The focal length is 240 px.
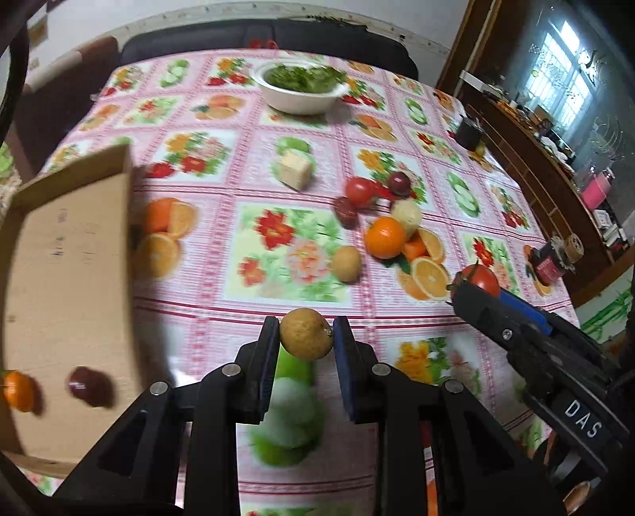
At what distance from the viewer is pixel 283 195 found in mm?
232

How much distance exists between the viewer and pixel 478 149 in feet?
1.254

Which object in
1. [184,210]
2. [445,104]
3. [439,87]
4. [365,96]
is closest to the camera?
[184,210]

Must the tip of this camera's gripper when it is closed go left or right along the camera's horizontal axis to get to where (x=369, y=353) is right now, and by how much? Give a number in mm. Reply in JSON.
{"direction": "right", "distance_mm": 26}

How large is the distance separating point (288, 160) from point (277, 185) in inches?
1.17

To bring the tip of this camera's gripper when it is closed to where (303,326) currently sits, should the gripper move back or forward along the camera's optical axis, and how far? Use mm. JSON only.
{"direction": "back", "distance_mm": 22}

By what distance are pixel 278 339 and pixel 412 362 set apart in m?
0.120

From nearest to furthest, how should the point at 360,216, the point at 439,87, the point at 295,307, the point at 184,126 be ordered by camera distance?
the point at 295,307 < the point at 360,216 < the point at 184,126 < the point at 439,87

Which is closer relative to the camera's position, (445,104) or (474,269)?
(474,269)

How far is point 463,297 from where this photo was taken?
0.108 metres

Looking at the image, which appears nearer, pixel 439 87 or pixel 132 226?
pixel 132 226

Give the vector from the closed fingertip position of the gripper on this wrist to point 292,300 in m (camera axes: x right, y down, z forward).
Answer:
(-0.009, -0.005, 0.048)

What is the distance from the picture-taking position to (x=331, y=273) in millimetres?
196

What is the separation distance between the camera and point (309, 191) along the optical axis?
0.240m

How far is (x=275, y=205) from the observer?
8.80 inches

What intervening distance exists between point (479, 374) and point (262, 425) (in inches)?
7.38

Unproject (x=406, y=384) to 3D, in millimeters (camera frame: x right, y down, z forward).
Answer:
(33, 41, 67)

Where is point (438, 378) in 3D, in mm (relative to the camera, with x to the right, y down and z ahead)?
(107, 95, 159)

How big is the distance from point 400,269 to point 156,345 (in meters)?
0.208

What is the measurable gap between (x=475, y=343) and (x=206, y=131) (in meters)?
0.391

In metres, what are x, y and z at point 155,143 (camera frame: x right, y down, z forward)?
(-0.195, -0.153, 0.249)

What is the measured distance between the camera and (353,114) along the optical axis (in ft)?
1.164

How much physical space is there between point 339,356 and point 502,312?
80 millimetres

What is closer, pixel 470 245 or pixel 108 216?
pixel 108 216

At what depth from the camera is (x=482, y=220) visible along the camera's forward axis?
0.274 metres

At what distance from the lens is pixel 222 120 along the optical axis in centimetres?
28.8

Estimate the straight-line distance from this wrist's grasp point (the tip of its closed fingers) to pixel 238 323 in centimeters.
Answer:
5.8
